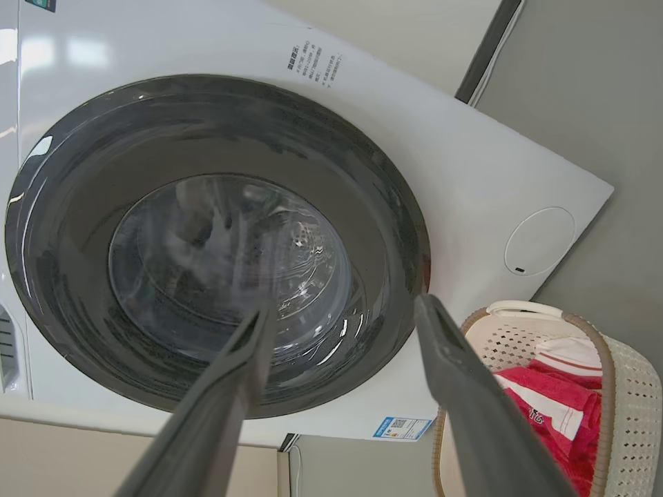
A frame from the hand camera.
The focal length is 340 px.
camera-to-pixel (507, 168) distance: 39 cm.
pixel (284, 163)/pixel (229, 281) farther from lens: Pixel (229, 281).
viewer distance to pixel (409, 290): 44 cm.
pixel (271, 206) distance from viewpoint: 43 cm.
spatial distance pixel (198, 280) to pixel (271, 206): 15 cm.
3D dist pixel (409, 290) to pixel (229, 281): 25 cm.
